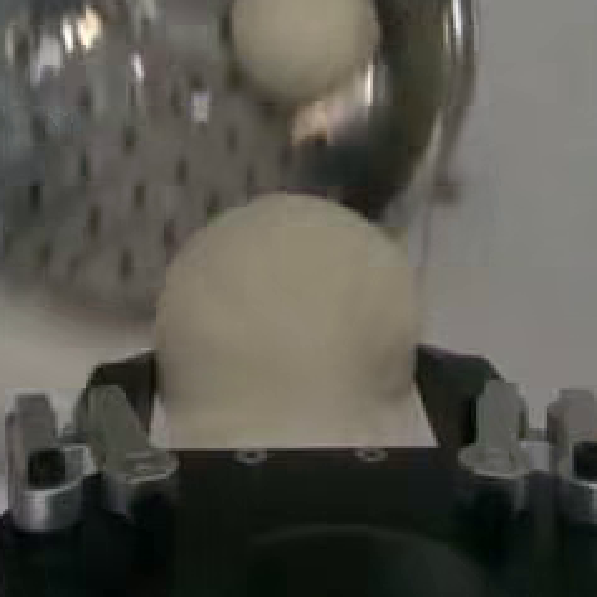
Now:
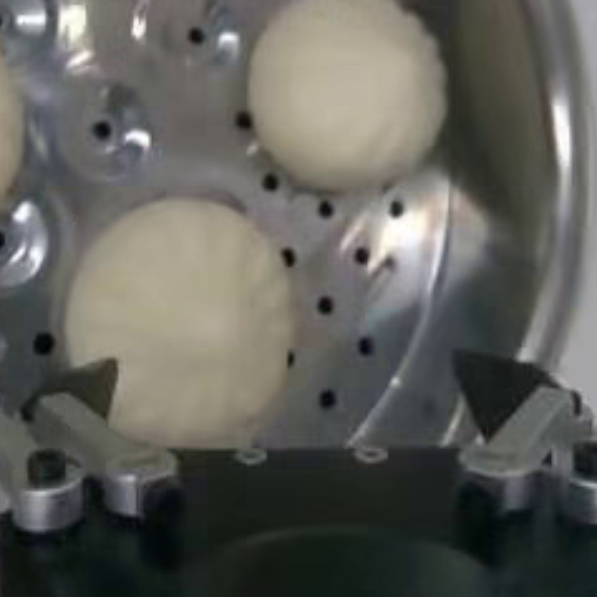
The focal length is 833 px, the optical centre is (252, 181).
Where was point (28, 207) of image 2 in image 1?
[55, 34]
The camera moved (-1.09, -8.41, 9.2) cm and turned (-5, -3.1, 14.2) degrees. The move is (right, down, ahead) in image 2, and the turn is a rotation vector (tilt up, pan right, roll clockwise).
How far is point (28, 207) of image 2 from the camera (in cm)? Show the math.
Match in image 1: (55, 34)
Lens distortion: small
With the camera's turn undone = (55, 34) rotated by (5, 3.1, -14.2) degrees = (60, 9)
Shift in y = 9 − 207 = -198 px
Pixels from centre = 9 − 181 = -172 px
Depth = (focal length × move down − pixels from centre × move ahead) / shift = (833 × (-8.41) − (-172) × 9.2) / (-198) = (-7005.53 − (-1582.4)) / (-198) = -5423.13 / (-198) = 27.4 cm
